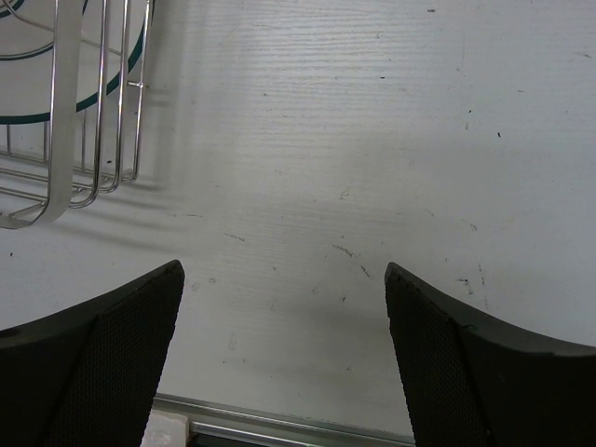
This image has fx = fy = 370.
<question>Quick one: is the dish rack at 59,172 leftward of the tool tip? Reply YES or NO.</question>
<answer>YES</answer>
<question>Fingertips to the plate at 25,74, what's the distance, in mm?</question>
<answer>roughly 269 mm</answer>
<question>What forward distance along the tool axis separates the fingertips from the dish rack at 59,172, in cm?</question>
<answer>Still 4.1 cm.</answer>
